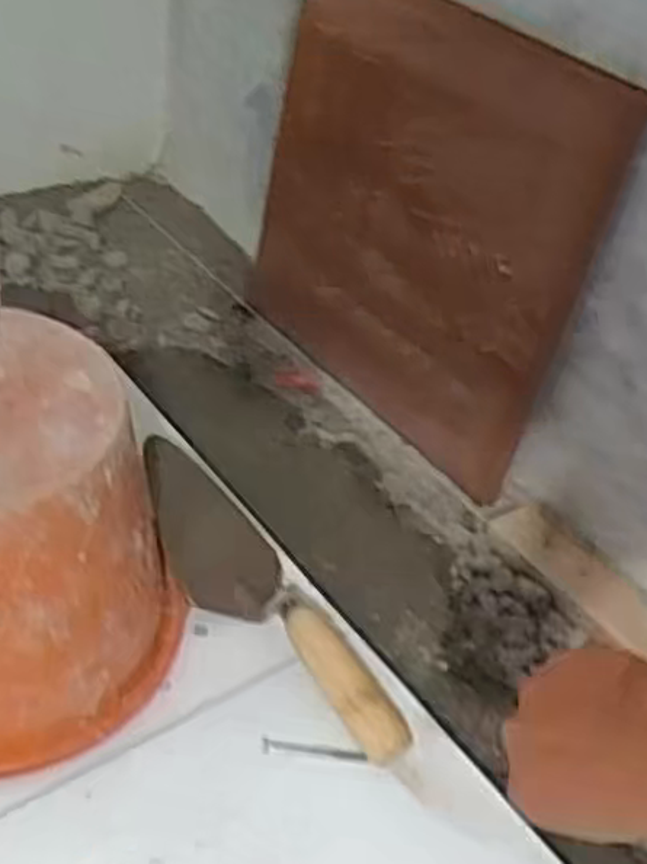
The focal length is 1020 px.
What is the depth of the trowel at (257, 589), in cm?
76.0
